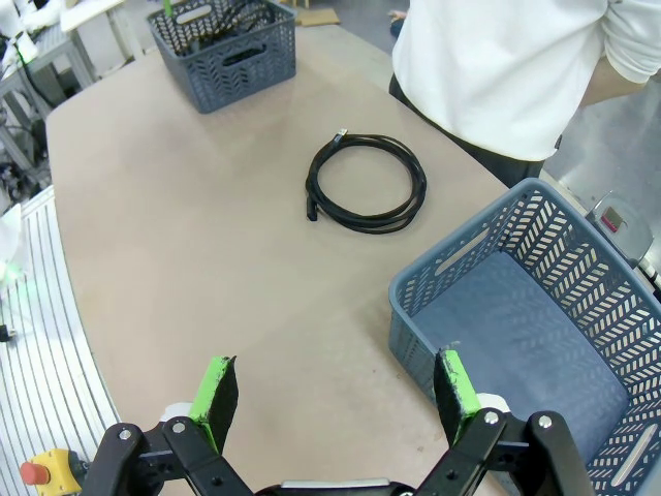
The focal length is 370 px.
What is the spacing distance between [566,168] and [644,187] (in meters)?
0.537

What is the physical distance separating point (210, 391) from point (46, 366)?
2.152 feet

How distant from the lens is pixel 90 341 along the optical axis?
40.6cm

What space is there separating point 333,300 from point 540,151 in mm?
407

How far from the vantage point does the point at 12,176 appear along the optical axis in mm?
1656

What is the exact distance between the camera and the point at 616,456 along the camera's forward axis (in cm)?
26.9

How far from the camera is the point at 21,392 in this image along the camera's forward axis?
19.53 inches

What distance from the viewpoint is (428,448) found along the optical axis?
1.112 ft

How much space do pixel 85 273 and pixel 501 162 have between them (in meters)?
0.660

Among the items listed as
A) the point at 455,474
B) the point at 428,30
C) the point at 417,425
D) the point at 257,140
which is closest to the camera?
the point at 455,474

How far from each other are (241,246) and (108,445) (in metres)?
0.398

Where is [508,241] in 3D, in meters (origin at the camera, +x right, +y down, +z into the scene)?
(0.219, -0.018, 0.426)

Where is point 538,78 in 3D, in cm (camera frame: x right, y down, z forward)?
(28.4, -24.3, 41.6)

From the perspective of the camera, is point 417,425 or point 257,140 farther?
point 257,140

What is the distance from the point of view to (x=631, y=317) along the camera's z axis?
0.304 meters

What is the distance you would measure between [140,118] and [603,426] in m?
0.878

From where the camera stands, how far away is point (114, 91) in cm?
68.2

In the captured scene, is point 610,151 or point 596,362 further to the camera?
point 610,151

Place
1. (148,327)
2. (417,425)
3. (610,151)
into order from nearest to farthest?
(417,425), (148,327), (610,151)

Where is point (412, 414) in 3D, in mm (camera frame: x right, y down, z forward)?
(84, 165, 358)

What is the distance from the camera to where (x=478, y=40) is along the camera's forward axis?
0.419 meters

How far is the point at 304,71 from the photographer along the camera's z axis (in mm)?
660

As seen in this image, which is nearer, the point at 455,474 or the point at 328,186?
the point at 455,474
